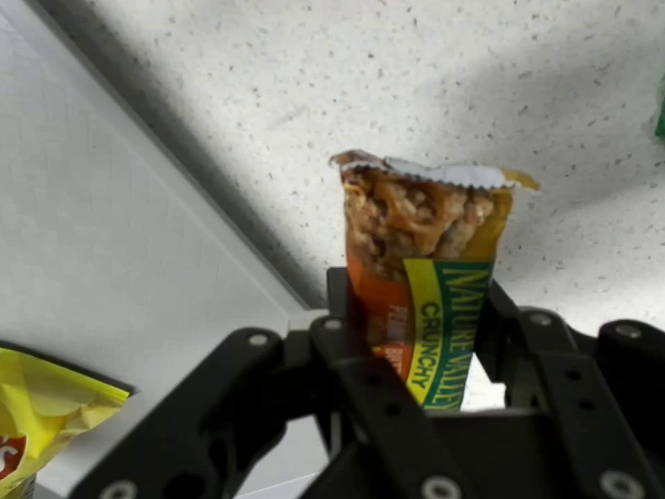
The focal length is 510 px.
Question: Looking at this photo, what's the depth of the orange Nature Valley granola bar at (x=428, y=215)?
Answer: 12.6 cm

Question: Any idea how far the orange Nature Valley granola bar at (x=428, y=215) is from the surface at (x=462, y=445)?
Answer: 5.7 cm

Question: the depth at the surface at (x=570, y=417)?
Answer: 8.6 cm

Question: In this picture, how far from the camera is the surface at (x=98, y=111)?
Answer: 17.9 cm

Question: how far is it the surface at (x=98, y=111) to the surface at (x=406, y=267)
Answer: 12.6 cm

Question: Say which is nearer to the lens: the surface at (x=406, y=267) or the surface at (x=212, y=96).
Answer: The surface at (x=406, y=267)

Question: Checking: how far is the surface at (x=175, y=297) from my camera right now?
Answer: 25.7 cm

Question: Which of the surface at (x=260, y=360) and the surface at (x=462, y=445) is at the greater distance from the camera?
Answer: The surface at (x=260, y=360)

